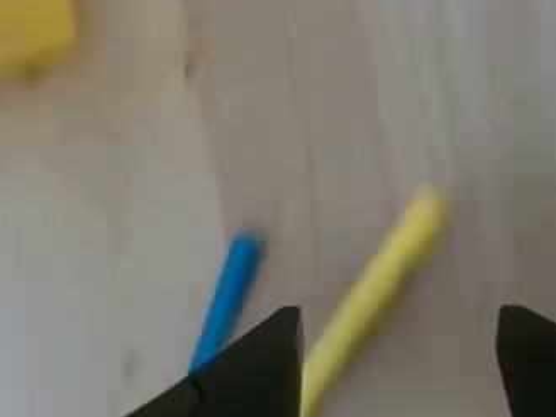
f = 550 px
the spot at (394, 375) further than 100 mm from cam yes
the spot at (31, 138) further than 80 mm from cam yes
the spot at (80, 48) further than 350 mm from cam no
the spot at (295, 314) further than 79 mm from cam yes
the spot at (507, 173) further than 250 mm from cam no
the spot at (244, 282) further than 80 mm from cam yes
